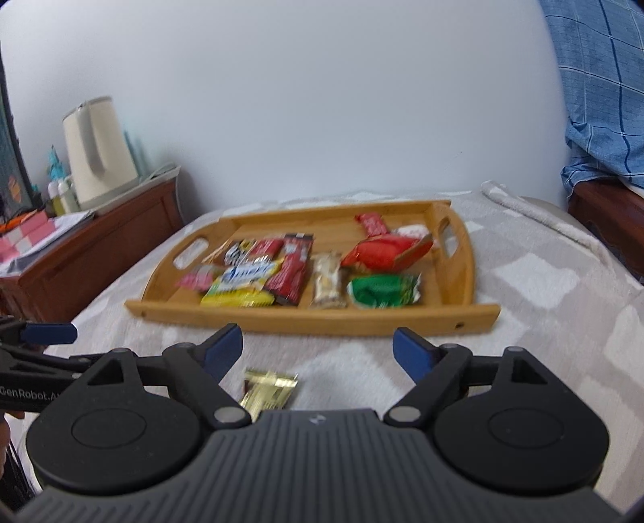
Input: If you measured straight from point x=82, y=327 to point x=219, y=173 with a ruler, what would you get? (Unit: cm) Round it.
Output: Somewhere around 52 cm.
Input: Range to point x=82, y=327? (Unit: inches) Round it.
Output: The depth is 13 in.
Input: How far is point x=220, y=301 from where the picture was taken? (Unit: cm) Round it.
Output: The depth is 27 cm.
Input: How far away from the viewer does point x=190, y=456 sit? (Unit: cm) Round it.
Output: About 4 cm from the camera.
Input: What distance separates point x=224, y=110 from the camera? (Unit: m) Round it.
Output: Around 0.64 m.
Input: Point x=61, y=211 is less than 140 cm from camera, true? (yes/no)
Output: yes
